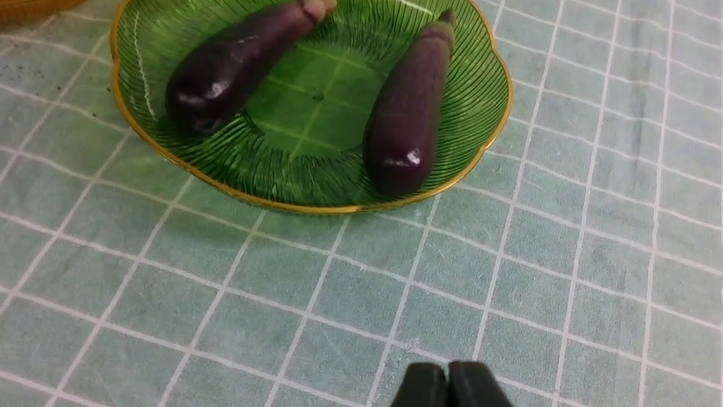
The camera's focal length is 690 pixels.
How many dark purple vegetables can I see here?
Two
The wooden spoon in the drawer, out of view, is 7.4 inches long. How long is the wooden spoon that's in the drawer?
The wooden spoon in the drawer is 7.4 inches long.
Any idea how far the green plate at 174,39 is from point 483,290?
approx. 260 mm
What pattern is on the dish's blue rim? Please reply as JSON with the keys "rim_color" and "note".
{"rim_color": "gold", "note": "The rim isn't blue; it is a plain gold edge with no visible pattern."}
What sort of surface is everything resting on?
A pale blue-green cloth with white grid lines
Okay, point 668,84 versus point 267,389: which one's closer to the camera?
point 267,389
